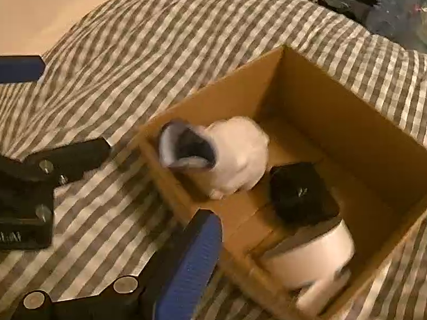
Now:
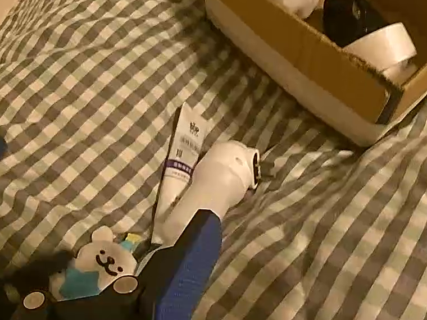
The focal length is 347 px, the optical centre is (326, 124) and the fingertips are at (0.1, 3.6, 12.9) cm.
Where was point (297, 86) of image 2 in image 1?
[237, 278]
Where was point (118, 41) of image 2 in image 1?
[69, 225]
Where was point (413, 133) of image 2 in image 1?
[349, 319]
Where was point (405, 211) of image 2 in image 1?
out of view
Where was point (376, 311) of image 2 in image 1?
out of view
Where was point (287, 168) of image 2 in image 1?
out of view
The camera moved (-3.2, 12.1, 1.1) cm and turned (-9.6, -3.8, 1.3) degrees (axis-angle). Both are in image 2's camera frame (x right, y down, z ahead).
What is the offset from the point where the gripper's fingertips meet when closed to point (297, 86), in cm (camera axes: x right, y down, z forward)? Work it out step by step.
Match in image 1: (237, 278)
Lens distortion: too large to triangulate
Estimated depth ~ 28.3 cm
Right of the camera = (x - centre x) * depth / focal length = (297 - 326) * 28.3 / 347 = -2.4 cm
Down from the camera = (y - centre y) * depth / focal length = (86 - 124) * 28.3 / 347 = -3.1 cm
Offset = (right, down, depth) - fingertips = (-2.4, -3.1, 28.3) - (0.1, 3.6, 12.9) = (-2.5, -6.7, 15.4) cm
If I closed now, would that point be between the fingertips? no
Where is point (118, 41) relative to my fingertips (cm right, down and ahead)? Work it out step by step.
Match in image 1: (69, 225)
Lens distortion: too large to triangulate
Estimated depth ~ 24.8 cm
Right of the camera ~ -17.5 cm
Down from the camera ~ -7.0 cm
Offset = (right, down, depth) - fingertips = (-17.5, -7.0, 24.8) - (0.1, 3.6, 12.9) = (-17.6, -10.6, 11.9) cm
If I closed now, would that point be between the fingertips? no
